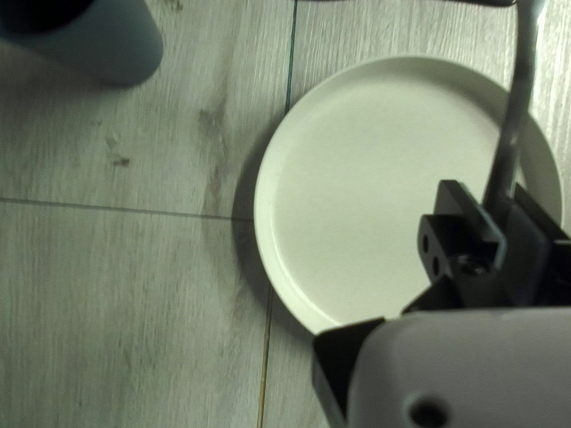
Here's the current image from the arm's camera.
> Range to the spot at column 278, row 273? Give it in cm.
About 35.4cm from the camera.
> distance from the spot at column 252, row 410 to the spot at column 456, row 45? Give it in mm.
About 356mm apart.
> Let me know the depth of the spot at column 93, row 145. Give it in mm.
I'd estimate 366mm.
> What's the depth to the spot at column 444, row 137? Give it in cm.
Depth: 36.6cm.
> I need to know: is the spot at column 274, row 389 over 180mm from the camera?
Yes
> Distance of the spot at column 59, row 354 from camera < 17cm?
No
